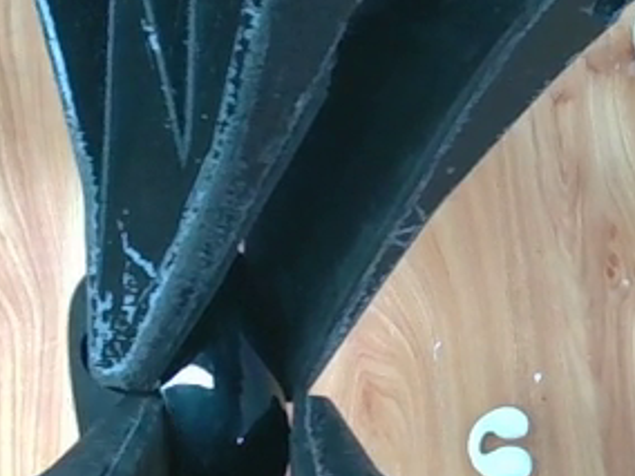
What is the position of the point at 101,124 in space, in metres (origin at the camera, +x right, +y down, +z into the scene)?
(-0.031, -0.016, 0.138)

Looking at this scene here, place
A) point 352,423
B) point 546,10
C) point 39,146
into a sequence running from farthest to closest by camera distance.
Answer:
1. point 39,146
2. point 352,423
3. point 546,10

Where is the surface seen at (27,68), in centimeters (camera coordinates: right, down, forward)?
(-12.8, -7.5, 42.2)

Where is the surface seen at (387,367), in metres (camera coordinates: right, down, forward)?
(0.027, 0.051, 0.377)

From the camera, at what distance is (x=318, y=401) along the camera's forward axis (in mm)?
136

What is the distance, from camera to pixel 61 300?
0.390 m

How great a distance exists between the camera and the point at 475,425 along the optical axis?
36.4cm

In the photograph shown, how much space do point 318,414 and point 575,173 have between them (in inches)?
11.44

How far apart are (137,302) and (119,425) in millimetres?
17

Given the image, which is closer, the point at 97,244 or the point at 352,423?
the point at 97,244

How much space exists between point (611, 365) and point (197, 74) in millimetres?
290

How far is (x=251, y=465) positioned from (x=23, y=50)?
0.335m

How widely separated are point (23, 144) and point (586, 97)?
0.238 metres

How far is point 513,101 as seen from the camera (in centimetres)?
13.4

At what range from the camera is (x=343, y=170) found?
140 mm

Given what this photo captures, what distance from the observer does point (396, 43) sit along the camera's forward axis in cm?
13.4

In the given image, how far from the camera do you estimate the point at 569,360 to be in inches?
14.74

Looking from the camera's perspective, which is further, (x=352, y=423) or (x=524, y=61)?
(x=352, y=423)

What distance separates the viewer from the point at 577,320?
37.9 cm

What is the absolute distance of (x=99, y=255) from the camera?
5.36 inches

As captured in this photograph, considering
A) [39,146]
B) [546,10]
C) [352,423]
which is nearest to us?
[546,10]

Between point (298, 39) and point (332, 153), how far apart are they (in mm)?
34
